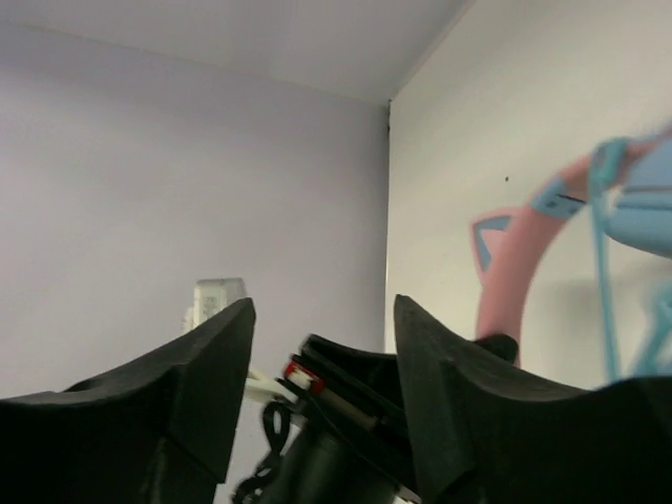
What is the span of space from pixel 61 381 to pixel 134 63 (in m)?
0.488

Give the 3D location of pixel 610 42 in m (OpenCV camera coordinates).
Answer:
(0.210, -0.164, 0.316)

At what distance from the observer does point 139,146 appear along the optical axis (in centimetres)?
63.4

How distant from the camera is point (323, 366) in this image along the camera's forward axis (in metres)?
0.194

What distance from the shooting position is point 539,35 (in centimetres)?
39.3

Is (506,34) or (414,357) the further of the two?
(506,34)

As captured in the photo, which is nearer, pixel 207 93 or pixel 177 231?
pixel 177 231

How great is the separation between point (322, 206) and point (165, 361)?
24.65 inches

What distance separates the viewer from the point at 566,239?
333 millimetres

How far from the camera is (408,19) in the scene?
0.568 m

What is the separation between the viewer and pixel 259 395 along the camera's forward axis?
200 millimetres

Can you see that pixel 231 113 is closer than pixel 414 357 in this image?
No

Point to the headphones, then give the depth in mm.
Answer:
[525, 261], 234 mm

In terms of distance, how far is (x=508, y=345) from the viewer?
22.3 centimetres

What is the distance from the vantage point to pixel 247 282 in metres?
0.647

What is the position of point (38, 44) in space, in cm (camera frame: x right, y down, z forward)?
(-45.0, -31.6, 61.6)

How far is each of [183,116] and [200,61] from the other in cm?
9.9

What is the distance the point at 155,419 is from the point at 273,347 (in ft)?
1.920
